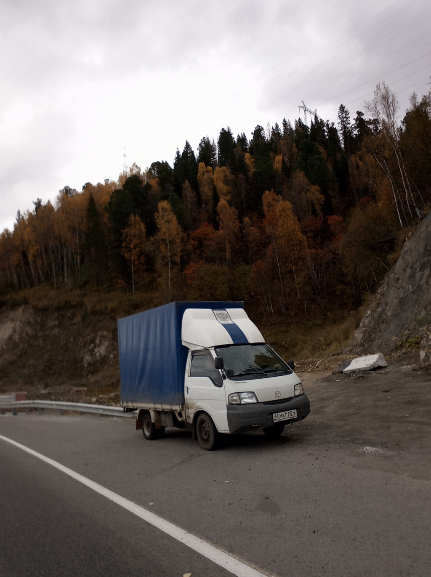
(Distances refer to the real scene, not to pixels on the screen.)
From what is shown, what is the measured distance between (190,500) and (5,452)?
732 cm

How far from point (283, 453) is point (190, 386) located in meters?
2.35

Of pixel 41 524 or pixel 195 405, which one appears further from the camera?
pixel 195 405

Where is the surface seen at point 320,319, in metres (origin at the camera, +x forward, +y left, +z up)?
(46.16, -10.73, -3.17)

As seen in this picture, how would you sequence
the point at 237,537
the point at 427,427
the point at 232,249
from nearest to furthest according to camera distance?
the point at 237,537 < the point at 427,427 < the point at 232,249

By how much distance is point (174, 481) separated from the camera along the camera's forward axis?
22.6 feet

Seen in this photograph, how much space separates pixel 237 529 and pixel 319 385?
12419 millimetres

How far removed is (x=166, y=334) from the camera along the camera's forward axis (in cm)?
1024

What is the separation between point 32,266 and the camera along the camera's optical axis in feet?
254

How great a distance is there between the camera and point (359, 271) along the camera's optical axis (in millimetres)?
38531

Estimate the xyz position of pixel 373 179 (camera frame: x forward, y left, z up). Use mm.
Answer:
(45781, -15910, 11003)

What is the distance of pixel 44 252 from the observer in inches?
3132

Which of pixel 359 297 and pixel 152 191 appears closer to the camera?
pixel 359 297

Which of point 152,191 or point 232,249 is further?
point 152,191

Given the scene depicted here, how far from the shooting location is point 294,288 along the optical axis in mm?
51375

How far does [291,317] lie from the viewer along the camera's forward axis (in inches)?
1921

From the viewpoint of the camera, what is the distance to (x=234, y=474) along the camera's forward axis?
692 centimetres

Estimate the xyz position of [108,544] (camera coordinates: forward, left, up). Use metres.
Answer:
(4.48, 1.06, -2.53)

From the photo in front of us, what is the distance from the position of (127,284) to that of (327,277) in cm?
2857

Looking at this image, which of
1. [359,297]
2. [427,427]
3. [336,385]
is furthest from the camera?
[359,297]

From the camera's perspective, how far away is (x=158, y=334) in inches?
420

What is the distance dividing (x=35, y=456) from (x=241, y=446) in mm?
4812

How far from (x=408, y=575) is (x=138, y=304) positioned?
177ft
